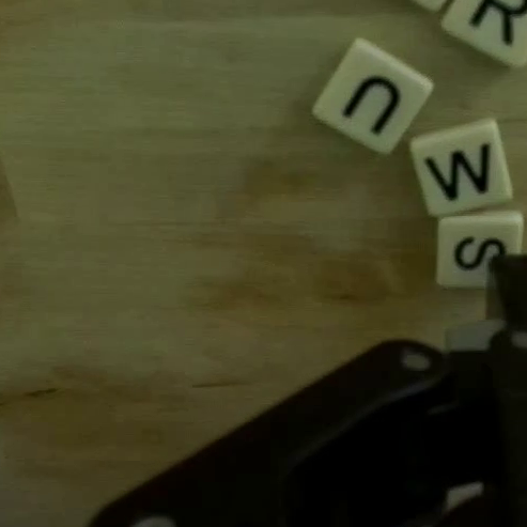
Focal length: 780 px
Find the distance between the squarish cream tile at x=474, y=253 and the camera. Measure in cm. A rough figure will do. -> 18 centimetres
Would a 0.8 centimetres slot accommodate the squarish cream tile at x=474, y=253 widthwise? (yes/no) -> no
